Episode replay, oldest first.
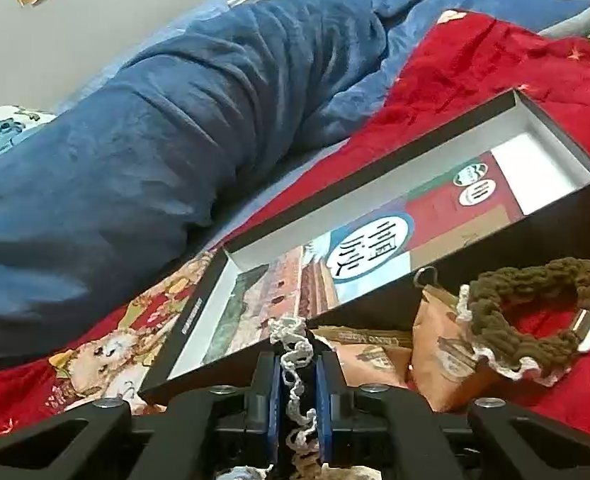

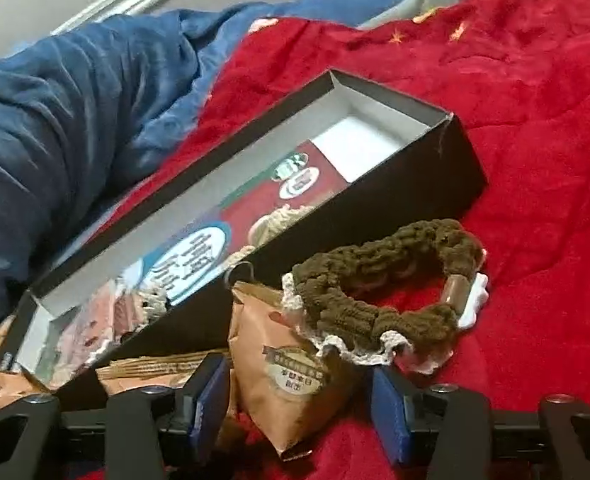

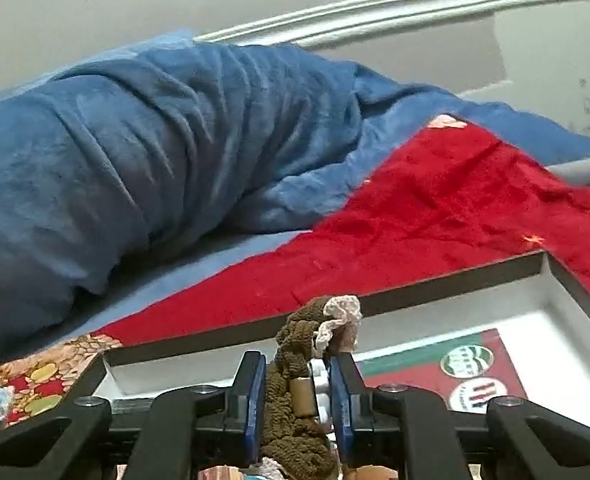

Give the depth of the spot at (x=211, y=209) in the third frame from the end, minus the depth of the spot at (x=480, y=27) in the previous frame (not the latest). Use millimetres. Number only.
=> 447
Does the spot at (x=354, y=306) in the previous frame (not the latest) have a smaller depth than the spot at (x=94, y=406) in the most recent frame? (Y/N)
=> N
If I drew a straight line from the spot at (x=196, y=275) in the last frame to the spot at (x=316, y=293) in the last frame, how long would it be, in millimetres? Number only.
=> 230
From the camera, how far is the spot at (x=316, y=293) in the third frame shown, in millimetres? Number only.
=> 476
